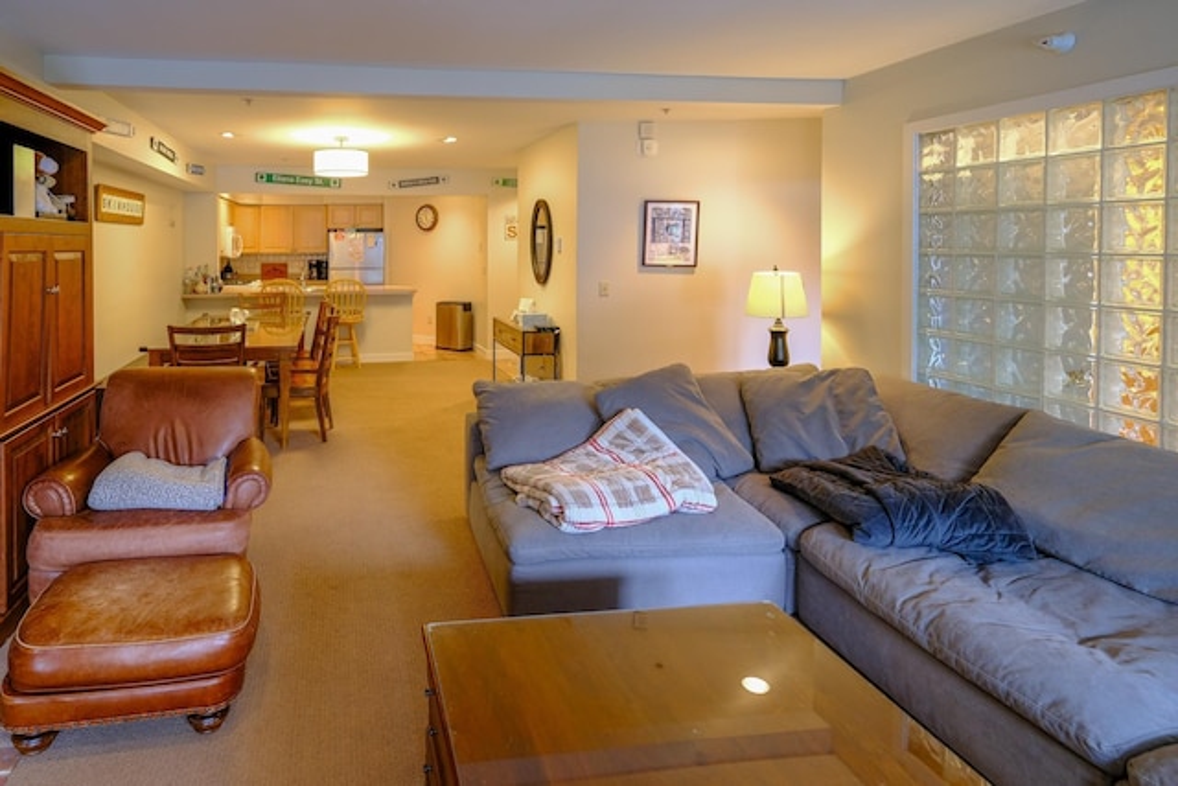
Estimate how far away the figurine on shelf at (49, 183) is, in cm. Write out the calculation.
Opposite edges: (49, 156), (49, 217)
True size ≈ 25.8 cm
Size in the image = 217 − 156 = 61 px
Focal length ≈ 910 px
Depth = focal length × true size ÷ size in the image = 910 × 25.8 ÷ 61 = 384.9 cm
